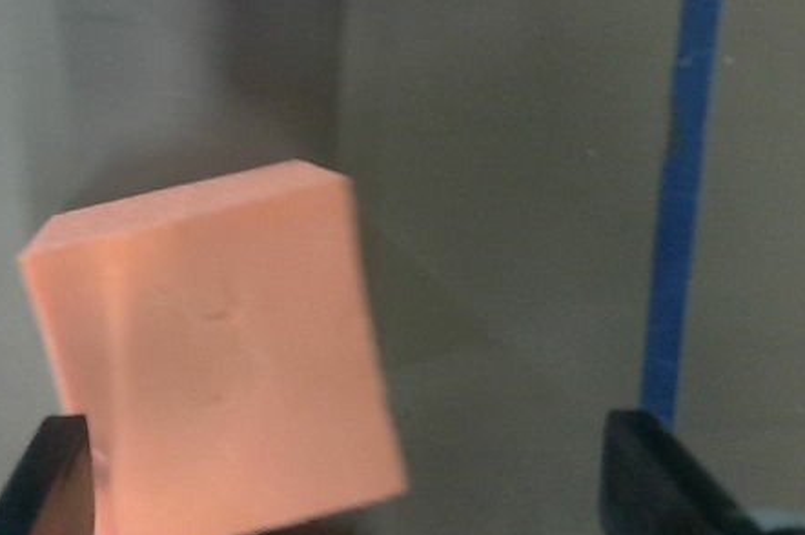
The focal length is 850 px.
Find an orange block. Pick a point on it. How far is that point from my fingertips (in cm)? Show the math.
Where the fingertips would meet: pixel (345, 432), depth ≈ 15.9 cm
Orange block: pixel (203, 315), depth ≈ 15.2 cm
Ahead = object depth - fingertip depth = 15.2 - 15.9 = -0.7 cm
Right of the fingertips ≈ -2.6 cm
Down from the fingertips ≈ -2.3 cm
Total distance = √(ahead² + right² + down²) = √((-0.7)² + (-2.6)² + (-2.3)²) = 3.5 cm
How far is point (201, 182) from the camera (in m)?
0.207
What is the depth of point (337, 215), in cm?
15.0
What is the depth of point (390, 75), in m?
0.207
